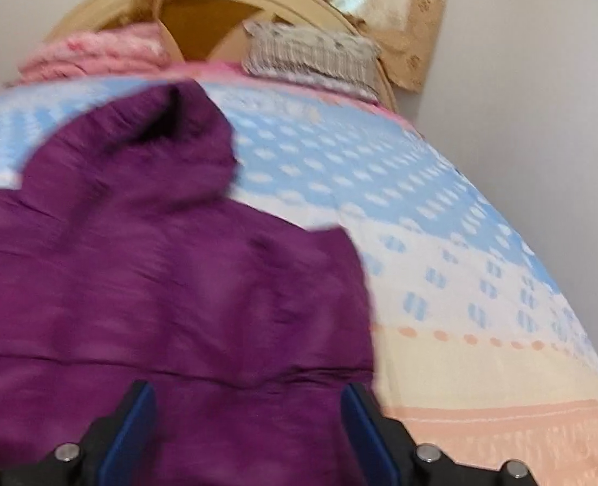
1. Check whether the distance from the camera to the spot at pixel (313, 53) is below 200 cm. Reply YES or NO.
YES
2. How far are the purple hooded puffer jacket at pixel (124, 311) and the spot at pixel (313, 53) from each other (cm)?
approx. 136.0 cm
3. What is the direct line distance between pixel (344, 177) and the bed sheet at pixel (470, 267) (cm)?
approx. 20.7 cm
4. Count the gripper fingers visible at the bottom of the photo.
Two
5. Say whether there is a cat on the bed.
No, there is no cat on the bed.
6. How far away does the bed sheet at pixel (470, 267) sit from the point where this was shot (cm)?
approx. 34.5 cm
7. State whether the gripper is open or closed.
The gripper is open.
